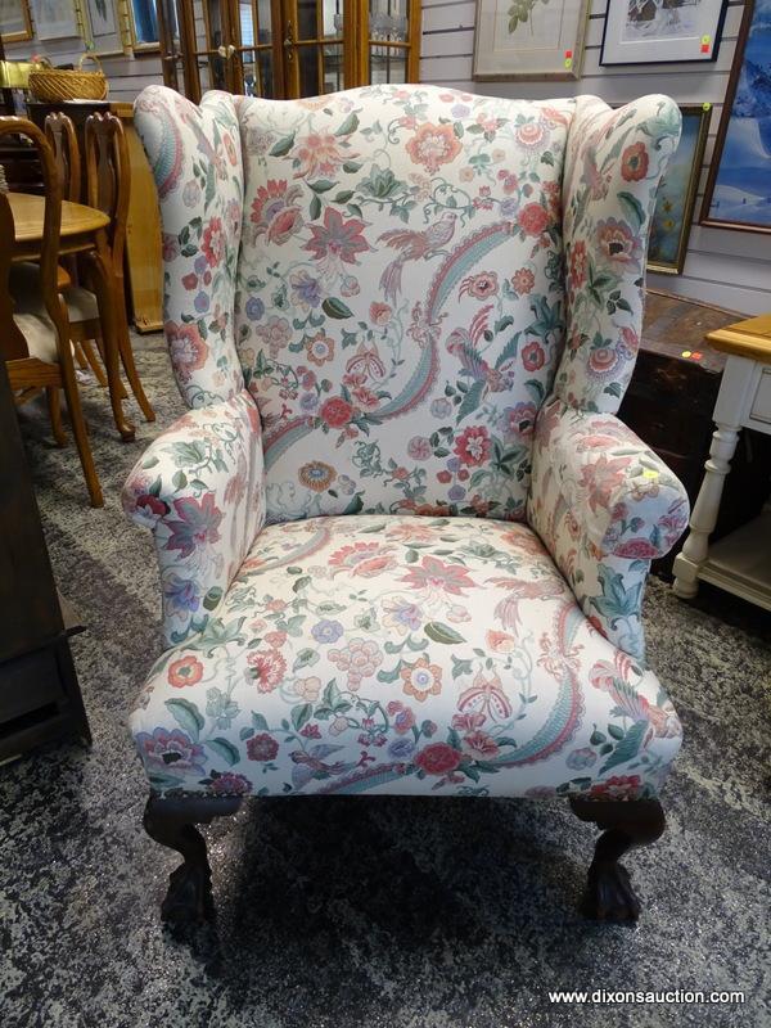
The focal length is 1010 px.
Lengthwise, the chair seat cushion near (401,673) comes in at around 0.7 m.
Lengthwise, the wicker basket near (68,82) comes in at around 0.3 m.
Lengthwise, the wooden dining chair near (117,212) comes in at around 0.9 m.
The breadth of the chair back cushion near (401,294) is about 0.5 m.
